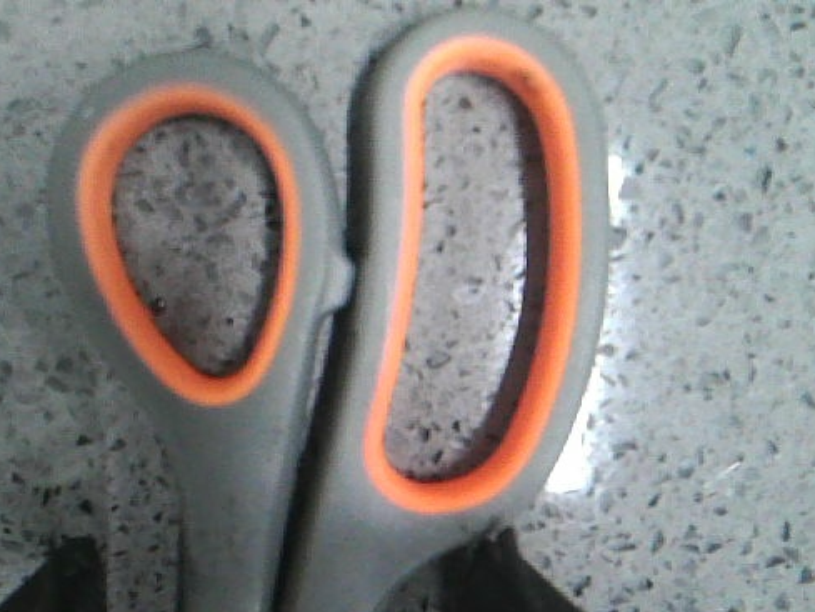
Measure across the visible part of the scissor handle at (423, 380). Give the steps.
Physical span ≈ 3.5 cm
Edges: (332, 366), (579, 404)
Span in pixels = √((579 - 332)² + (404 - 366)²) = 250 px
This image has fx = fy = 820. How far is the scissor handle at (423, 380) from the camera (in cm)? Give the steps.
Distance = focal length × physical span / span in pixels = 820 × 3.5 / 250 = 11.5 cm
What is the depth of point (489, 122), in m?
0.122
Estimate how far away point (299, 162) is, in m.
0.114
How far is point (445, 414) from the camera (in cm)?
12.8
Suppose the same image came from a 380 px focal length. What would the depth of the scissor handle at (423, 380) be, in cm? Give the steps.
Distance = focal length × physical span / span in pixels = 380 × 3.5 / 250 = 5.3 cm
